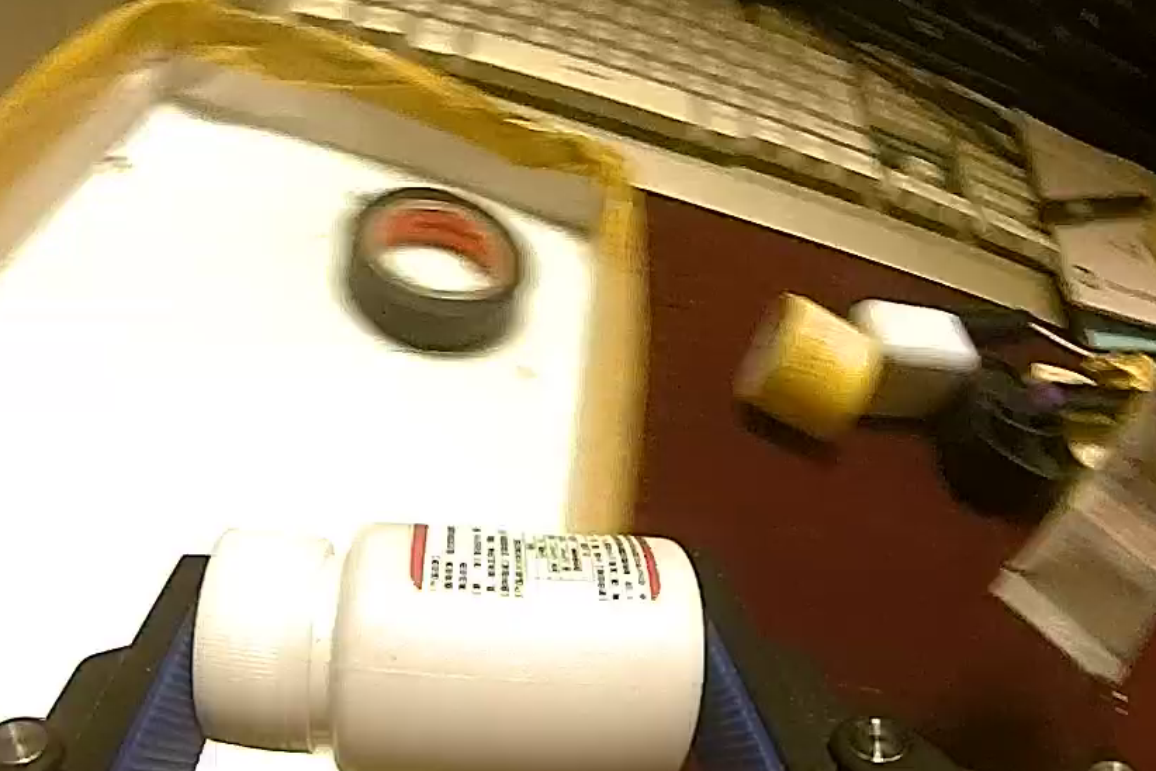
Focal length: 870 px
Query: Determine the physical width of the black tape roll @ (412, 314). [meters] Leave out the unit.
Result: 0.053
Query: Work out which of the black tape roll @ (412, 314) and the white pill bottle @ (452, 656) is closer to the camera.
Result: white pill bottle
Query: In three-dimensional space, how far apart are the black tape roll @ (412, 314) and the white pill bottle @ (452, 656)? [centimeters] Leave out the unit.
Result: 16.2
